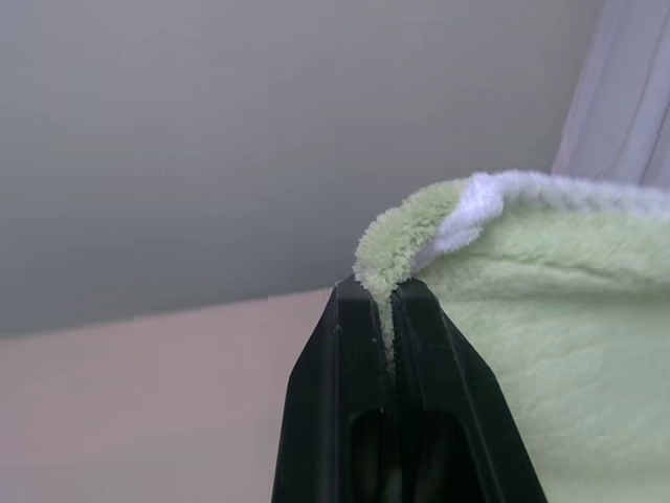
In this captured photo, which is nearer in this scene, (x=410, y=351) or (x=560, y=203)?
(x=410, y=351)

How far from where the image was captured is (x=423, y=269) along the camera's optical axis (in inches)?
3.65

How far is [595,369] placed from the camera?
109mm

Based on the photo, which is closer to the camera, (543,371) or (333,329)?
(333,329)

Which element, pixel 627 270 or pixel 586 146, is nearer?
pixel 627 270

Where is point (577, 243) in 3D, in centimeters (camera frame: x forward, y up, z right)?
(9.9, 0.2, 5.8)

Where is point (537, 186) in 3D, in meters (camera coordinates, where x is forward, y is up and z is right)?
(0.095, 0.015, 0.046)

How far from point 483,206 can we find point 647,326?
0.065m

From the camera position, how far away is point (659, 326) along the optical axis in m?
0.110

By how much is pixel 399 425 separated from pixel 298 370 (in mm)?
19

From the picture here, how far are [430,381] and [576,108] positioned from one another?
787 mm

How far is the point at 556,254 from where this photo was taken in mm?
98

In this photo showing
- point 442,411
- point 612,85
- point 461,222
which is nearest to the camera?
point 442,411

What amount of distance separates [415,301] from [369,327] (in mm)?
11

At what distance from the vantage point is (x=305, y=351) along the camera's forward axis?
72 millimetres

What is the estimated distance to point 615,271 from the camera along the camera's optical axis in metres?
0.100

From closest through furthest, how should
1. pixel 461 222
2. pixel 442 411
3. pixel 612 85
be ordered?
pixel 442 411, pixel 461 222, pixel 612 85

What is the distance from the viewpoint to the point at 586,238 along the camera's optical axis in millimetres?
99

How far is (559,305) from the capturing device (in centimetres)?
10.4

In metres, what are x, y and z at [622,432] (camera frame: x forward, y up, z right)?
(0.112, -0.051, 0.079)

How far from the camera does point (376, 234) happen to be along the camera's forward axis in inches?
3.47

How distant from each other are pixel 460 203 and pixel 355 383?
4.6cm
